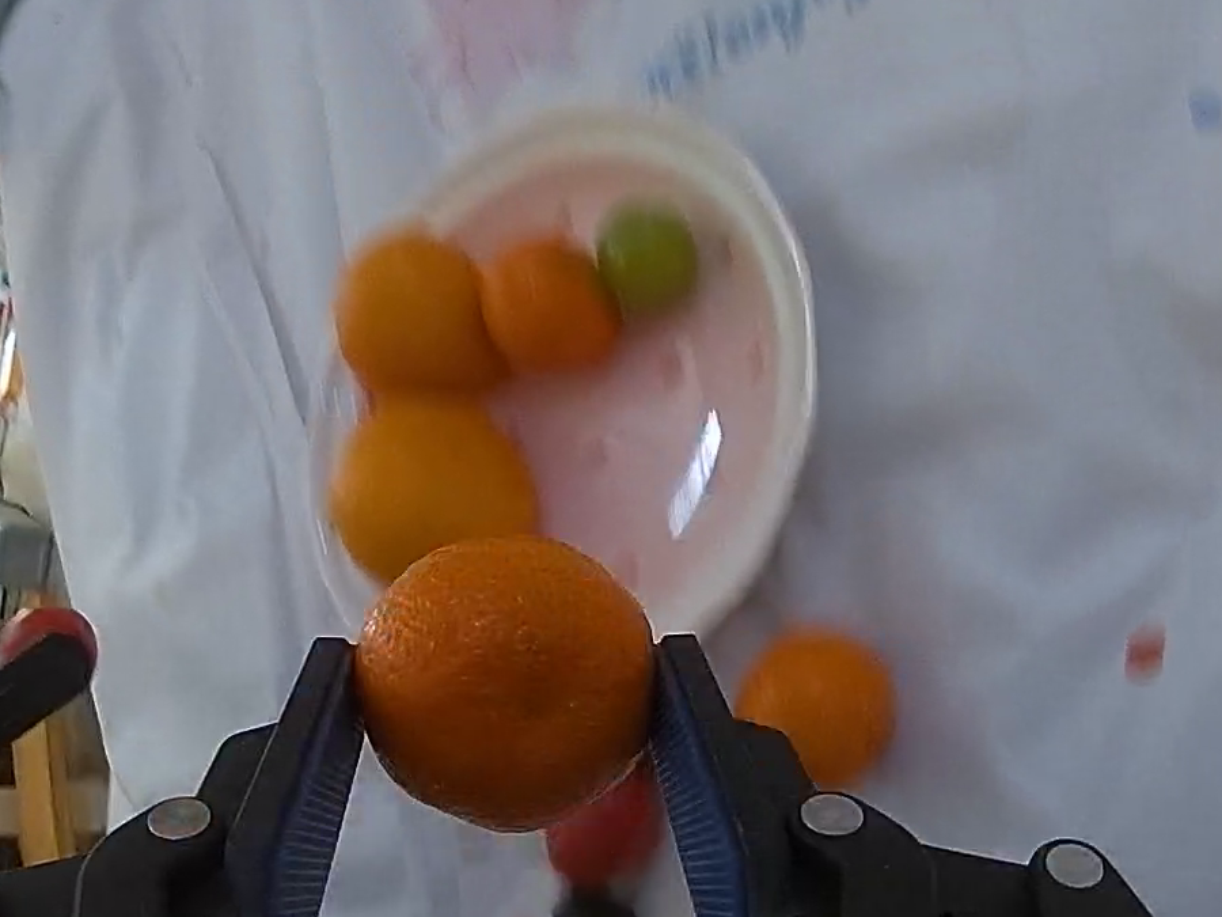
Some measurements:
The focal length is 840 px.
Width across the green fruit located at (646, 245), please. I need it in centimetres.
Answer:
About 2.9 cm.
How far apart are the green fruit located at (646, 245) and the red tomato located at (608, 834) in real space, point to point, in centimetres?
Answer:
About 16.7 cm.
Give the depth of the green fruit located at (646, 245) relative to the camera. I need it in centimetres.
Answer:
About 23.7 cm.
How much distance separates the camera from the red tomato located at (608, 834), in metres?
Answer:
About 0.209 m.
